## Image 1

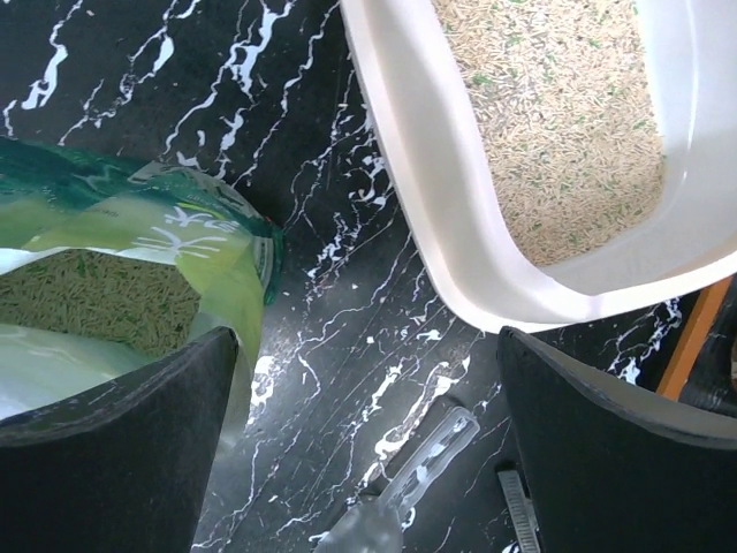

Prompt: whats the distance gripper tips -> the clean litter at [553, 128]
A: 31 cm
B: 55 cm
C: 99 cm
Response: A

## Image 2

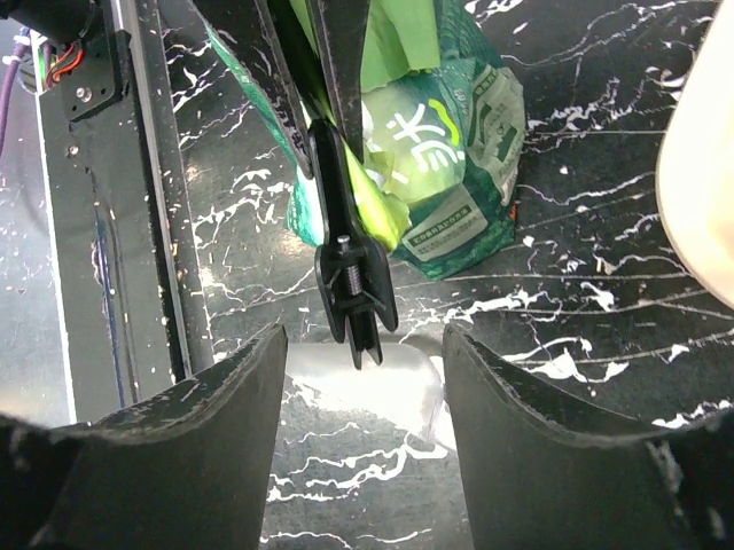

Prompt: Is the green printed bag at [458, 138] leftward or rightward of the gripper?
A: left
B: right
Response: B

